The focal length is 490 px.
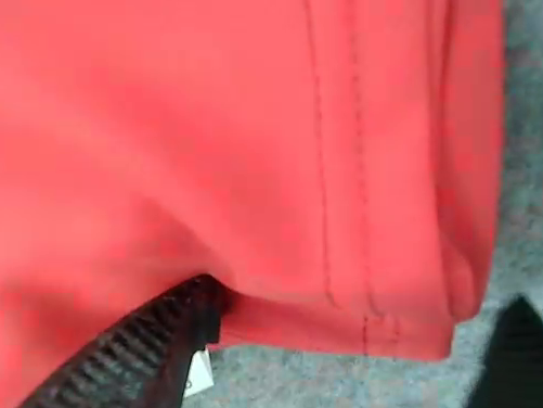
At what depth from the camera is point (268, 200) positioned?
9.8cm

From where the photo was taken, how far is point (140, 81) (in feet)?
0.299

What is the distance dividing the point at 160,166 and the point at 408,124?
4.7 centimetres

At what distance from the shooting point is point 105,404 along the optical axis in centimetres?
7.7

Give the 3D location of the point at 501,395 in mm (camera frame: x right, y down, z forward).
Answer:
(38, 31, 83)

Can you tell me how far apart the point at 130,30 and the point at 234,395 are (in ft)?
0.324

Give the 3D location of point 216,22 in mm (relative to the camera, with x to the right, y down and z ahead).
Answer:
(-10, -32, 87)

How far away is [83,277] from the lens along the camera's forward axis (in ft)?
0.359

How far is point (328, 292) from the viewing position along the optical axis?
101mm

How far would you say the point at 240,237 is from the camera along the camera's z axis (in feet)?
0.335

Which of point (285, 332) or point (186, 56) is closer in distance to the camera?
point (186, 56)

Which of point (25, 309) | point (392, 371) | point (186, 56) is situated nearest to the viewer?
point (186, 56)

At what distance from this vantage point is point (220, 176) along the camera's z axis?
0.098 meters

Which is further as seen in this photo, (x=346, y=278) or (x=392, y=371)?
(x=392, y=371)

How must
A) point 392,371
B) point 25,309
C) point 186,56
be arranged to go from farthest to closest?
point 392,371, point 25,309, point 186,56

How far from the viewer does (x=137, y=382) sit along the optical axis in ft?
0.271

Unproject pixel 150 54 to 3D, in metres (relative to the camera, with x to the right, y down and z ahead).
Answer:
(-0.022, -0.027, 0.090)

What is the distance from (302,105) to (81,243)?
0.055m

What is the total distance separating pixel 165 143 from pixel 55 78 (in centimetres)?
2.3

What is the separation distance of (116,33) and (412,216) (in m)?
0.063

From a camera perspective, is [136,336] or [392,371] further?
[392,371]

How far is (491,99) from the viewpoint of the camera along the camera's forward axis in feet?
0.308

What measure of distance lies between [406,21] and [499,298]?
7.3 cm
